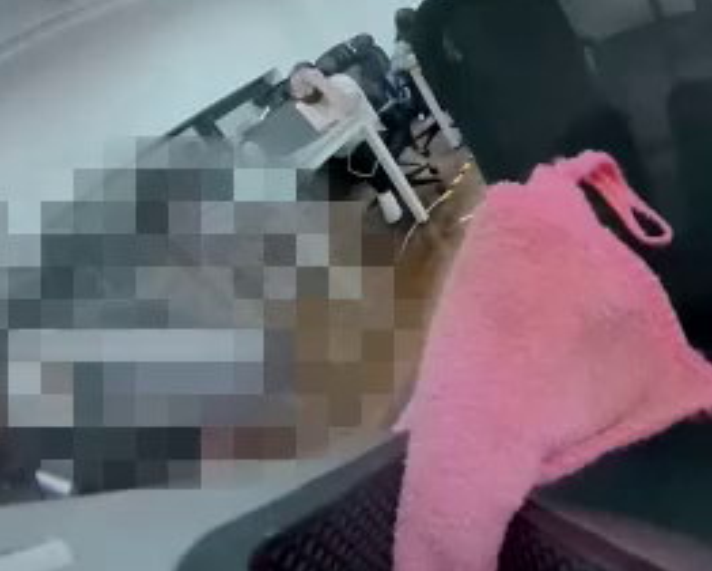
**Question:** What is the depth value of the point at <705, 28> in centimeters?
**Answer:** Somewhere near 26.2cm.

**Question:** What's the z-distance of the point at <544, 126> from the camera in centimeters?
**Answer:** Around 42.0cm.

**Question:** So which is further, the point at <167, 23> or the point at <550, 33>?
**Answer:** The point at <167, 23> is deeper.

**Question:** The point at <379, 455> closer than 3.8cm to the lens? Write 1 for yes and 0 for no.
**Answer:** 0

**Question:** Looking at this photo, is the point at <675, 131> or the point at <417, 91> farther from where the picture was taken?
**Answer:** The point at <417, 91> is further away.

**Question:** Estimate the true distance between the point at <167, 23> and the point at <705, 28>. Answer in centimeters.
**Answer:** The distance is about 374.5cm.

